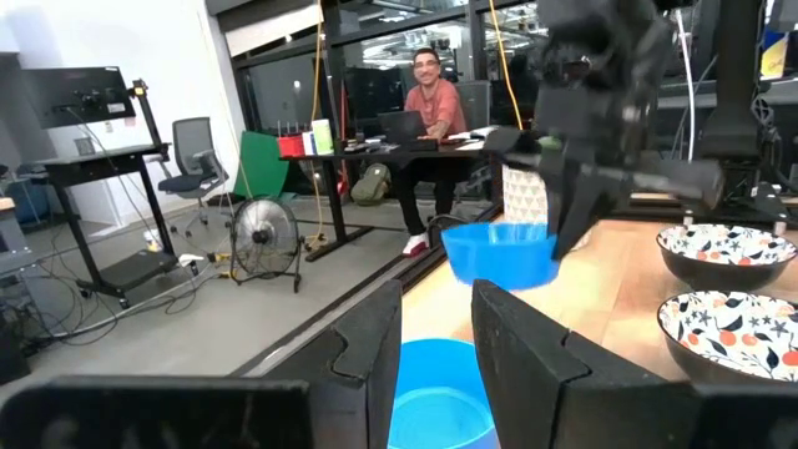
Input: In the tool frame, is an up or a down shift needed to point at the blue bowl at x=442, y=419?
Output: down
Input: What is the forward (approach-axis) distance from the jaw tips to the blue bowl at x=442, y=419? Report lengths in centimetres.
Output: 15.8
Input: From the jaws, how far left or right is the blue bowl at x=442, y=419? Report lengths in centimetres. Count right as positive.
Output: 2.1
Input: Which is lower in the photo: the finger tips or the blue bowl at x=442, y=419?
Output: the blue bowl at x=442, y=419
